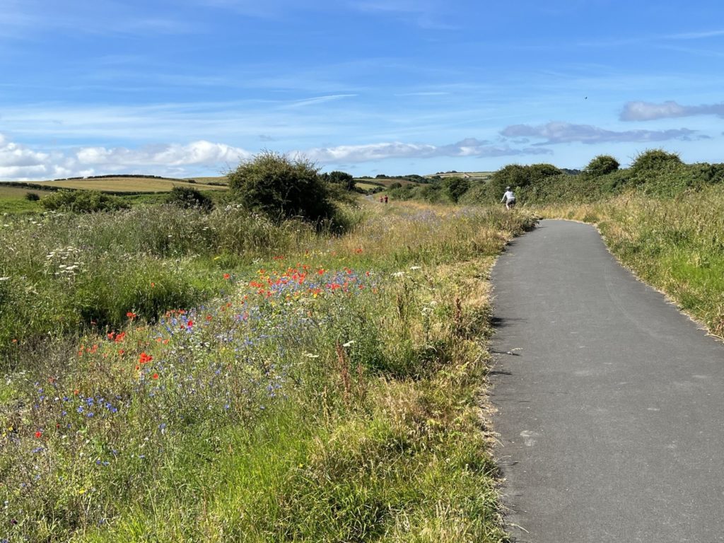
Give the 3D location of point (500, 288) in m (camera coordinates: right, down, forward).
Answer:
(2.51, 0.30, 10.42)

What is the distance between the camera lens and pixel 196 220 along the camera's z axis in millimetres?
16328

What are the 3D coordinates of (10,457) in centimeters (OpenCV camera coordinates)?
(-292, 155, 477)

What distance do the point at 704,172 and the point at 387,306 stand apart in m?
24.5

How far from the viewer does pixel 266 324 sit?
287 inches

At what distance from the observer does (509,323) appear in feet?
26.0

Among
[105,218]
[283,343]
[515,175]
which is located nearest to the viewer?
[283,343]

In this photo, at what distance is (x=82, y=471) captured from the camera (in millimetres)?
4289

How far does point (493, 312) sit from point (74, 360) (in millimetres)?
5695

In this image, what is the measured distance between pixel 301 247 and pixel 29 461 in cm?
1157

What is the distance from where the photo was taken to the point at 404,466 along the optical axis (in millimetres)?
3861

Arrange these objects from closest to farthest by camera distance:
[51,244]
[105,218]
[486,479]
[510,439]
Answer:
[486,479], [510,439], [51,244], [105,218]

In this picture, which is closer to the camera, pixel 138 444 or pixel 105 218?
pixel 138 444

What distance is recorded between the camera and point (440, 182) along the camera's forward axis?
6206 centimetres

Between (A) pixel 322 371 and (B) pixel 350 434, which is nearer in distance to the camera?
(B) pixel 350 434

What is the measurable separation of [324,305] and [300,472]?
3619 mm

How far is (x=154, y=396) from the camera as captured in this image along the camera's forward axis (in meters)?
5.25

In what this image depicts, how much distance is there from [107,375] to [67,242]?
338 inches

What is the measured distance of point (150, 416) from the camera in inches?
196

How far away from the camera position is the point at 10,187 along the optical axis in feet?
207

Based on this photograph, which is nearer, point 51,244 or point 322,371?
point 322,371

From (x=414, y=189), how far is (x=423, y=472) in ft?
201

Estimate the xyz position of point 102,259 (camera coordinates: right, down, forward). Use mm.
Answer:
(-5108, -230, 11297)
